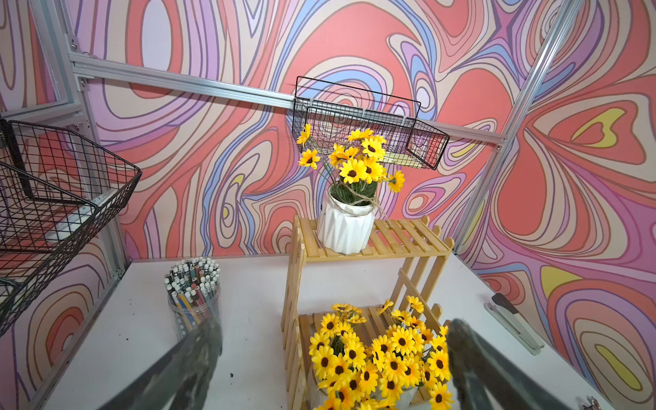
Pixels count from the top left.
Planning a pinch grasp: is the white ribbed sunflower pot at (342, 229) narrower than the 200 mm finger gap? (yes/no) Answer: yes
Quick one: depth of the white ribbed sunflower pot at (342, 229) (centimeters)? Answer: approximately 34.9 cm
